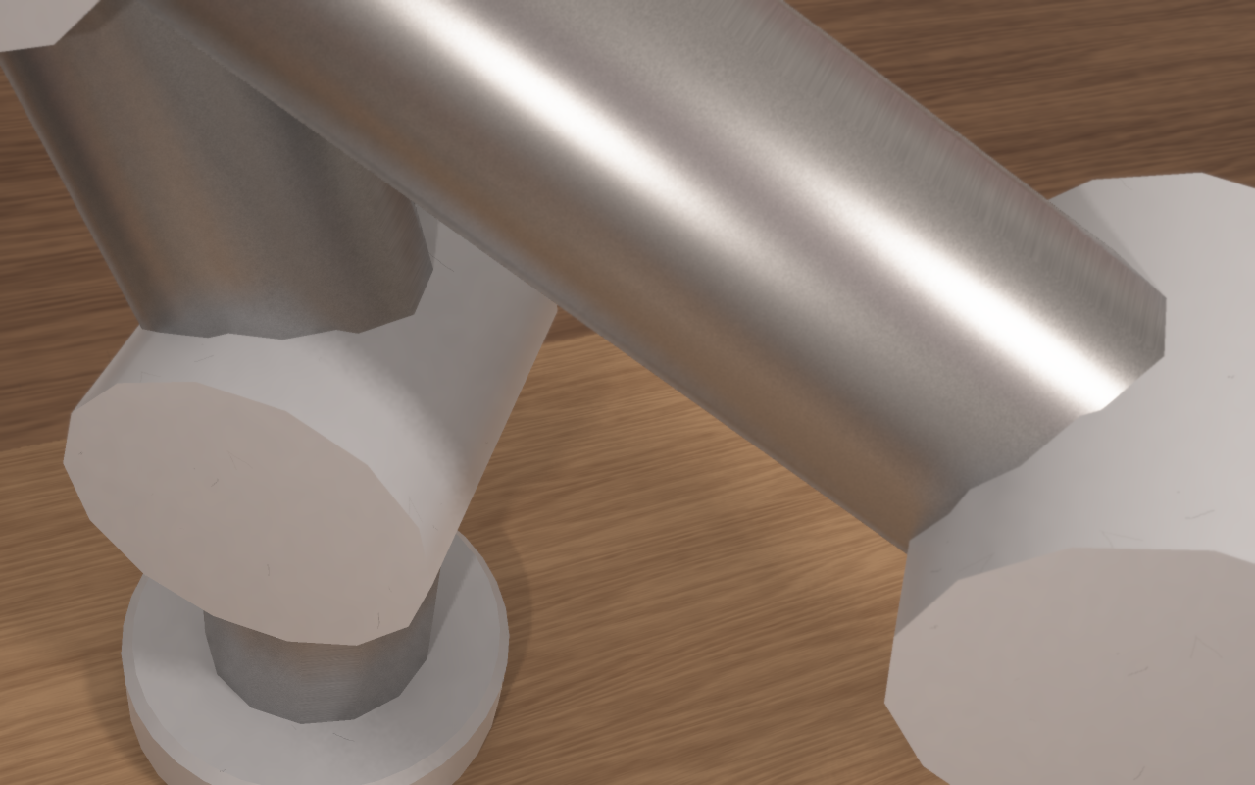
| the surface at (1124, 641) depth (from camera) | 27.2 cm |
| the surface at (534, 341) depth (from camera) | 44.3 cm |
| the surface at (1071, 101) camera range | 234.8 cm |
